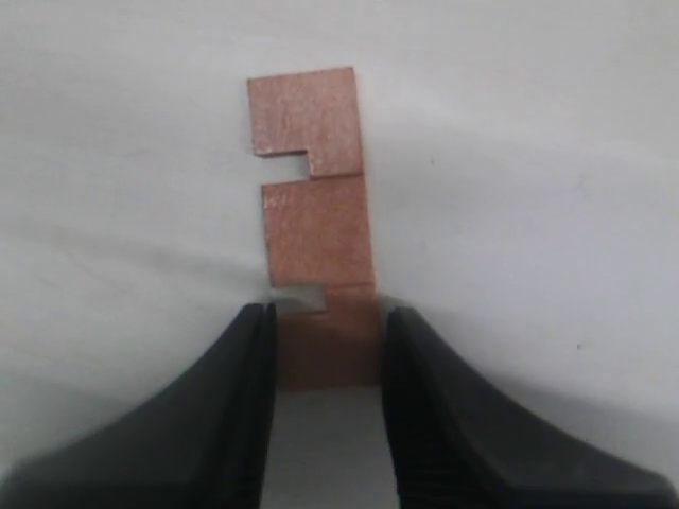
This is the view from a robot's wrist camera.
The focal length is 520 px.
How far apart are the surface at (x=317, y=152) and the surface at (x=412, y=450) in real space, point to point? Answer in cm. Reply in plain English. Between the surface at (x=317, y=152) and the surface at (x=412, y=450), the distance is 6.4 centimetres.
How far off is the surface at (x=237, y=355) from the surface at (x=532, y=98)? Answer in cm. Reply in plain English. The straight-line distance between the surface at (x=532, y=98) and the surface at (x=237, y=355) is 8.3 centimetres.
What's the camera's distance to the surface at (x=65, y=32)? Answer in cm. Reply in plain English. From where the picture was taken, the surface at (x=65, y=32) is about 12.7 centimetres away.
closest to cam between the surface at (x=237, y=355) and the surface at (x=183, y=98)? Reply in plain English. Of the surface at (x=237, y=355) and the surface at (x=183, y=98), the shallower in depth is the surface at (x=237, y=355).
